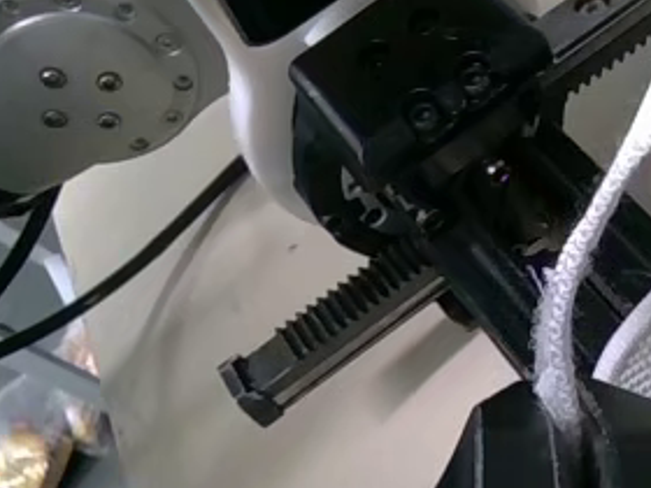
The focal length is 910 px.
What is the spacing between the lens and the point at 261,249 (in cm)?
31.5

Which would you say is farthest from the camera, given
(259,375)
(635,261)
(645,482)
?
(259,375)

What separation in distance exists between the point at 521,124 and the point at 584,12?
0.075ft

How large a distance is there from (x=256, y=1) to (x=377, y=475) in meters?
0.124

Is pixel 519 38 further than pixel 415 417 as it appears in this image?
No

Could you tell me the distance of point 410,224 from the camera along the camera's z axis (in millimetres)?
162

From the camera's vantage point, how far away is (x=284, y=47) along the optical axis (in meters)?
0.160

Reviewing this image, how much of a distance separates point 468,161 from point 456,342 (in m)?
0.088

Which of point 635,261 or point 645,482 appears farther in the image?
point 635,261

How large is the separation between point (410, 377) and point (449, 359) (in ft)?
0.042

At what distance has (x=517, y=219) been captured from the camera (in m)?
0.155

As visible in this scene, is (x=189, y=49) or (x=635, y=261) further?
(x=189, y=49)

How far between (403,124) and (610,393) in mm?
73

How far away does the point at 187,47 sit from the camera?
0.214m

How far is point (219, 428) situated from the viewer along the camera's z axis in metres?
0.281

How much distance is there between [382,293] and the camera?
177mm

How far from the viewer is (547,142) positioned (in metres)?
0.156

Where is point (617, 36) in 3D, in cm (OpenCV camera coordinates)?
(5.0, -3.6, 15.4)

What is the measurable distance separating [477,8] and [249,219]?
18.7 cm

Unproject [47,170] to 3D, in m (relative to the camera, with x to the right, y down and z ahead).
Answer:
(-0.065, -0.017, 0.236)

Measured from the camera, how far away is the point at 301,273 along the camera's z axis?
293 mm

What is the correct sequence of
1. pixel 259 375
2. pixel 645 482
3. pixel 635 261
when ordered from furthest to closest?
pixel 259 375
pixel 635 261
pixel 645 482

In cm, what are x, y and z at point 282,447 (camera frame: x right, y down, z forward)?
(-1.2, 5.7, 25.6)
